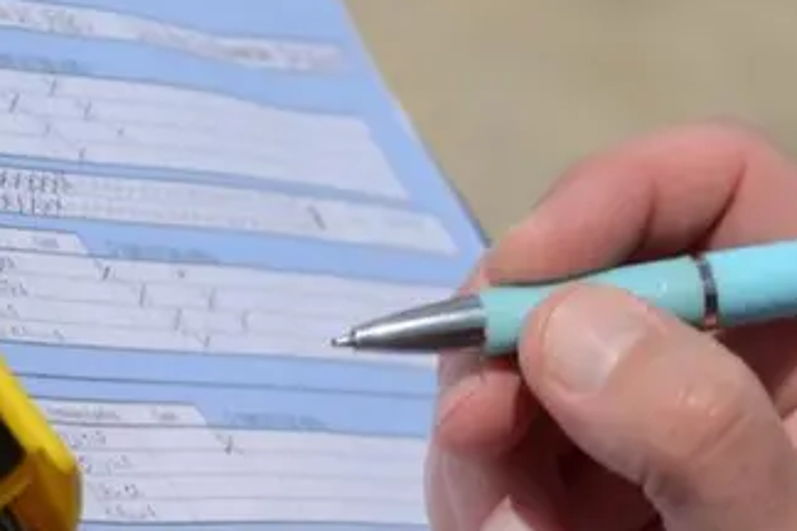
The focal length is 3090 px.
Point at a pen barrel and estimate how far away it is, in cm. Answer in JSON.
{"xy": [630, 279], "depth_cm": 46.1}
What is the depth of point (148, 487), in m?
0.47
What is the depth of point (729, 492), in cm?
45.8
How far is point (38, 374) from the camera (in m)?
0.47
